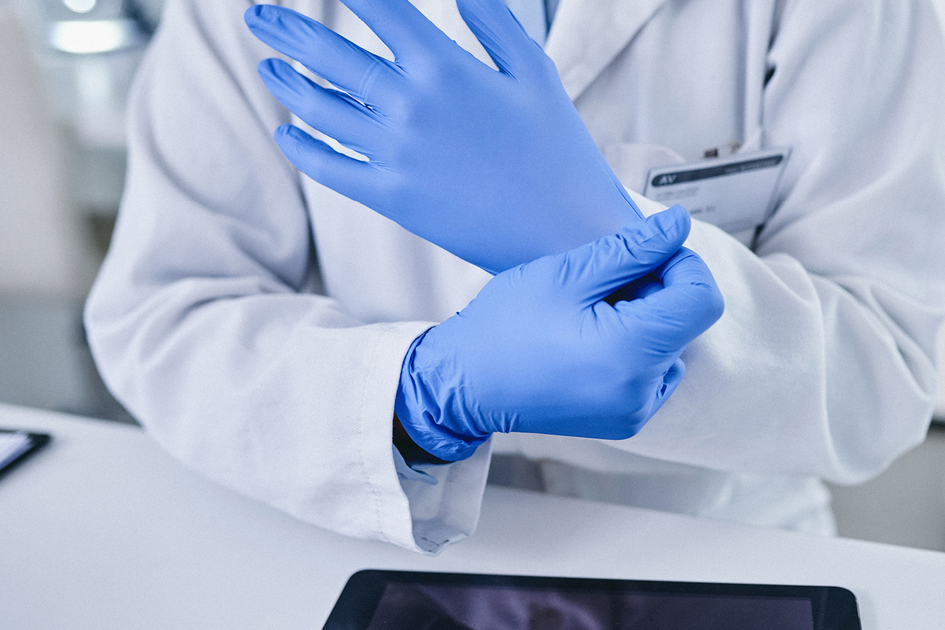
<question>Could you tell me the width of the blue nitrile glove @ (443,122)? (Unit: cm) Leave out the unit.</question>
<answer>11.7</answer>
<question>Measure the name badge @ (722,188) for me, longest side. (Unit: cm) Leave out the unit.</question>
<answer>8.3</answer>
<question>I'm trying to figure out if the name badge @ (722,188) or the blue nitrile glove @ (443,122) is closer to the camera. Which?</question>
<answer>blue nitrile glove</answer>
